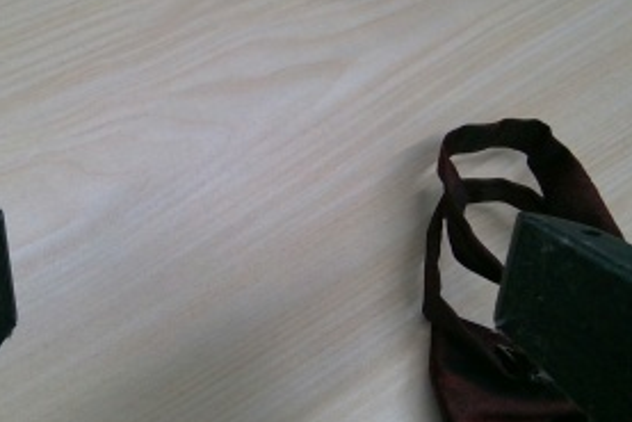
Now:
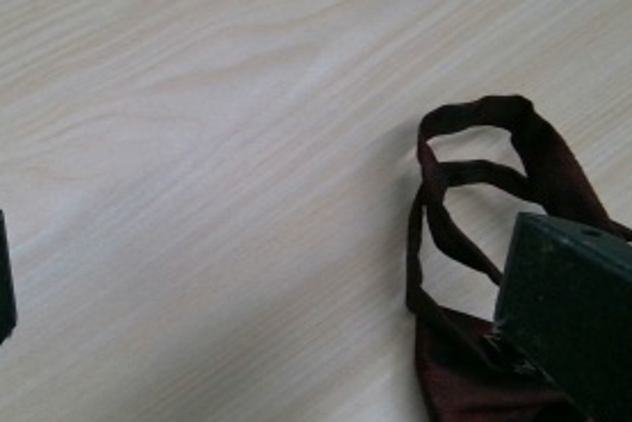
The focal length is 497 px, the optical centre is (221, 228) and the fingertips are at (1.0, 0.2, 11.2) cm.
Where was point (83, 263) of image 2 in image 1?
[111, 255]
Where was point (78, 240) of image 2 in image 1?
[107, 233]
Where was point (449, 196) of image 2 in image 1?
[469, 211]
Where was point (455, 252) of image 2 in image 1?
[473, 263]
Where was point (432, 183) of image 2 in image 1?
[454, 195]
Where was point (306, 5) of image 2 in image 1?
[336, 23]
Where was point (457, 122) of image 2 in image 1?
[476, 142]
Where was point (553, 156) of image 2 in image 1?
[569, 178]
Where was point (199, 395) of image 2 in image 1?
[218, 391]
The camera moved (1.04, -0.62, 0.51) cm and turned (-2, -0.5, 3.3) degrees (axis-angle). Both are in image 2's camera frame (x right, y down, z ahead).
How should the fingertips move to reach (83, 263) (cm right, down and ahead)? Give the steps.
Same point in image 1: (111, 255)
Lens distortion: small
Without the rotation = (111, 255) rotated by (2, 0.5, -3.3) degrees = (117, 244)
Shift in x = 117 - 83 = 34 px
Pixels from centre = 117 - 221 = -104 px
Depth = (focal length · move right - pixels from centre · move ahead) / shift = (497 · 1.04 - (-104) · 0.51) / 34 = (516.88 - (-53.04)) / 34 = 569.92 / 34 = 16.8 cm
Right of the camera = (x - centre x) · depth / focal length = (83 - 221) · 16.8 / 497 = -4.7 cm
Down from the camera = (y - centre y) · depth / focal length = (263 - 228) · 16.8 / 497 = 1.2 cm
From the fingertips = (right, down, depth) - fingertips = (-4.7, 1.2, 16.8) - (1.0, 0.2, 11.2) = (-5.7, 1.0, 5.6) cm
Between the fingers? no
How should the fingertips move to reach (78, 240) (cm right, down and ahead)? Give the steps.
Same point in image 1: (107, 233)
Lens distortion: small
Without the rotation = (107, 233) rotated by (2, 0.5, -3.3) degrees = (112, 222)
Shift in x = 112 - 78 = 34 px
Pixels from centre = 112 - 221 = -109 px
Depth = (focal length · move right - pixels from centre · move ahead) / shift = (497 · 1.04 - (-109) · 0.51) / 34 = (516.88 - (-55.59)) / 34 = 572.47 / 34 = 16.8 cm
Right of the camera = (x - centre x) · depth / focal length = (78 - 221) · 16.8 / 497 = -4.8 cm
Down from the camera = (y - centre y) · depth / focal length = (240 - 228) · 16.8 / 497 = 0.4 cm
From the fingertips = (right, down, depth) - fingertips = (-4.8, 0.4, 16.8) - (1.0, 0.2, 11.2) = (-5.8, 0.2, 5.6) cm
Between the fingers? no
